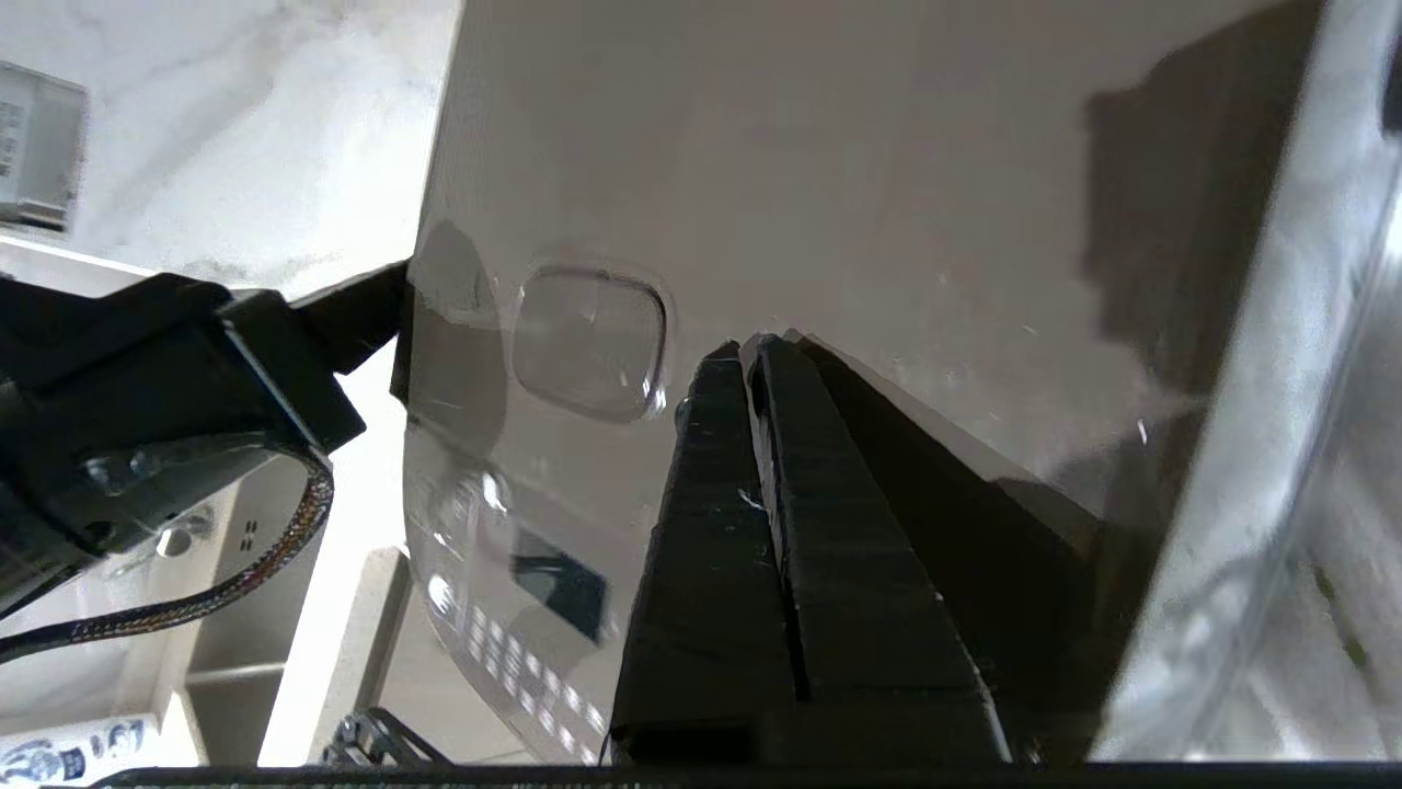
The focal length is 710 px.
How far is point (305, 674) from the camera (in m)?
0.738
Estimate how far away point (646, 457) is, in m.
0.177
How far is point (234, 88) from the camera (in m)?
0.564
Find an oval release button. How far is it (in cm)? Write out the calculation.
Position in the image: (590, 342)
Opposite edges: (583, 416), (597, 267)
Apparent size = sqrt((597 - 583)^2 + (416 - 267)^2) = 150 px
Physical size ≈ 4.2 cm
Depth = focal length * physical size / apparent size = 710 * 4.2 / 150 = 19.9 cm
